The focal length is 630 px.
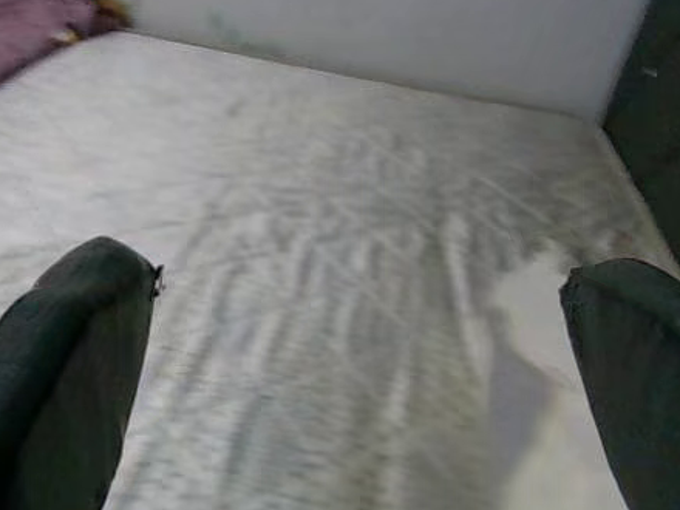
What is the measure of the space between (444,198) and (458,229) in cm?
7.9

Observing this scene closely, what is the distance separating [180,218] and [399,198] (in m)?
0.317

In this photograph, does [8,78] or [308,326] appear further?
[8,78]

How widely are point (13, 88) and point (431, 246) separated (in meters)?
0.744

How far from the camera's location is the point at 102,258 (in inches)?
3.32

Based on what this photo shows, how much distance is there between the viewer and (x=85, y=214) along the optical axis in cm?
77.0

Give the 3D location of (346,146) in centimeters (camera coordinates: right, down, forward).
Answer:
(1.0, -17.8, 103.4)

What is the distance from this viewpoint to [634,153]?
1075 mm

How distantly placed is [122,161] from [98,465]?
0.871 meters

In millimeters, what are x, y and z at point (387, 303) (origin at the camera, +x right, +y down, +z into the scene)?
(53, 55, 720)

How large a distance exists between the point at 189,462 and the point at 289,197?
44.8cm

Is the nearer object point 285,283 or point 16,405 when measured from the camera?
point 16,405

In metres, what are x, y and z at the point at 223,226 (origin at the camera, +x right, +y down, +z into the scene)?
(-0.148, -0.036, 0.792)

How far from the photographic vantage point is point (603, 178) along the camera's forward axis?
1067 millimetres

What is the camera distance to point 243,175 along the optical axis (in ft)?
2.975

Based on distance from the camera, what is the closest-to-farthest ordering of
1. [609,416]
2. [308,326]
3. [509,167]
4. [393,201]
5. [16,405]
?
[16,405]
[609,416]
[308,326]
[393,201]
[509,167]

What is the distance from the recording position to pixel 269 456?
52.8cm

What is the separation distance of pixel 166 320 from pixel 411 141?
59.9 centimetres

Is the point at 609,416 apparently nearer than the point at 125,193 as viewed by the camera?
Yes

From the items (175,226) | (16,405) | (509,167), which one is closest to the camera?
(16,405)

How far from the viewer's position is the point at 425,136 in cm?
110.7

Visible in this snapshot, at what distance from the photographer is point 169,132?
982 millimetres

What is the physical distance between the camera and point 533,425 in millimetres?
465
